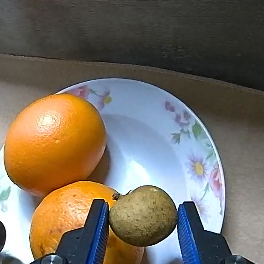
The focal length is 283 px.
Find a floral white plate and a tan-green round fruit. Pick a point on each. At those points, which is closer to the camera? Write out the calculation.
Floral white plate: pixel (162, 133), depth ~ 19.6 cm
Tan-green round fruit: pixel (143, 215), depth ~ 11.2 cm
Compare the depths: 11.2 < 19.6
Closer to the camera: tan-green round fruit
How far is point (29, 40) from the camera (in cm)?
22.0
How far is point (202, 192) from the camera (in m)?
0.166
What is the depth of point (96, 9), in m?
0.171
